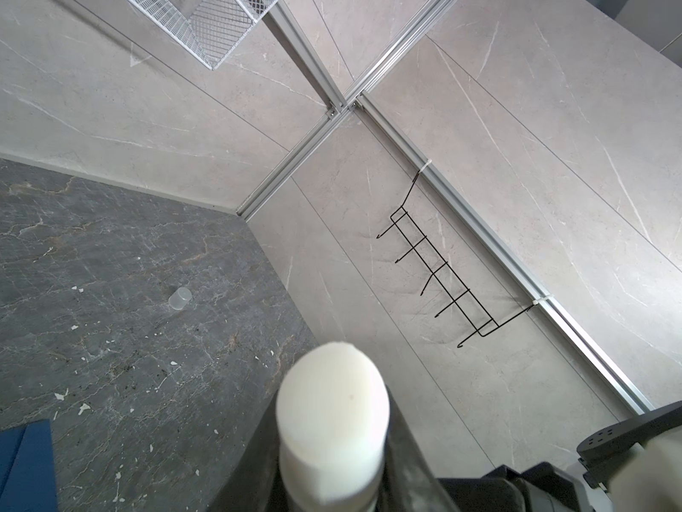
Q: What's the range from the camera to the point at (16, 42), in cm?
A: 32.7 centimetres
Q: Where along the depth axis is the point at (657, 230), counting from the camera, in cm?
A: 57.0 centimetres
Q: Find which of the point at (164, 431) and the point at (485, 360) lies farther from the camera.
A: the point at (485, 360)
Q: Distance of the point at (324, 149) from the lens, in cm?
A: 82.6 centimetres
